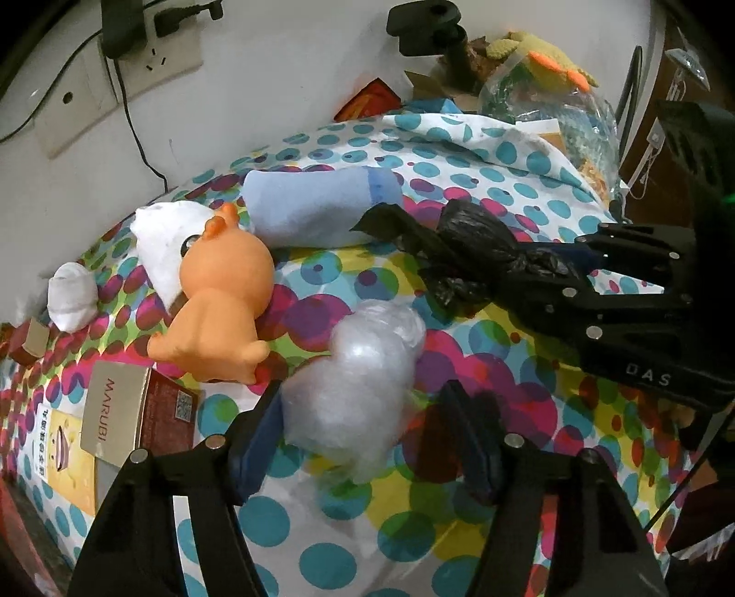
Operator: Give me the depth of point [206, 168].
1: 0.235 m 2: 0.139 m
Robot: 1
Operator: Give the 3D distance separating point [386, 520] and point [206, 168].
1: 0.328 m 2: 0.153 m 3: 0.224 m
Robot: 1
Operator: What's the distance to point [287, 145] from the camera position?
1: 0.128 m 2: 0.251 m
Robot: 2
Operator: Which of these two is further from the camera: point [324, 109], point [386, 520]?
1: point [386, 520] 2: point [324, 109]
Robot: 2
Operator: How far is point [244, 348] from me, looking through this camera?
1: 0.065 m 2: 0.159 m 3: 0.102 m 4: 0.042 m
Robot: 3
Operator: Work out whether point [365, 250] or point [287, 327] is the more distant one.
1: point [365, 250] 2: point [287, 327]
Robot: 1
